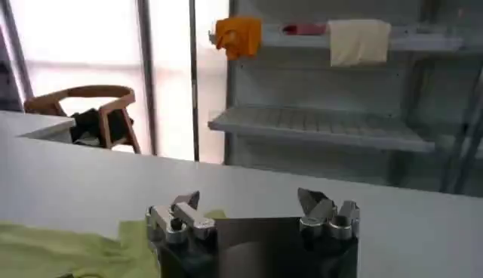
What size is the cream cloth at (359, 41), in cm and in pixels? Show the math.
Real span ≈ 19.3 cm
Edges: (330, 43), (388, 41)
Span in the image = √((388 - 330)² + (43 - 41)²) = 58 px
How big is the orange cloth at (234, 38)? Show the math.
Real span ≈ 17.3 cm
Edges: (216, 38), (260, 38)
Span in the image = 260 - 216 = 44 px
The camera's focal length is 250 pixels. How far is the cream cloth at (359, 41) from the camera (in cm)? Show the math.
Distance = focal length · real span / span in the image = 250 · 19.3 / 58 = 83.2 cm
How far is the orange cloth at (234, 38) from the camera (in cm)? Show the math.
Distance = focal length · real span / span in the image = 250 · 17.3 / 44 = 98.3 cm
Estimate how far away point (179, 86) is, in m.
1.740
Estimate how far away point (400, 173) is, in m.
1.304
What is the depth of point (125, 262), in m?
0.297
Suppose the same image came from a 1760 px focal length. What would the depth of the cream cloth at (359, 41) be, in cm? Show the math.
Distance = focal length · real span / span in the image = 1760 · 19.3 / 58 = 585.7 cm
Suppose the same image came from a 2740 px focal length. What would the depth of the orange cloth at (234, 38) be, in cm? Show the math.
Distance = focal length · real span / span in the image = 2740 · 17.3 / 44 = 1077.3 cm
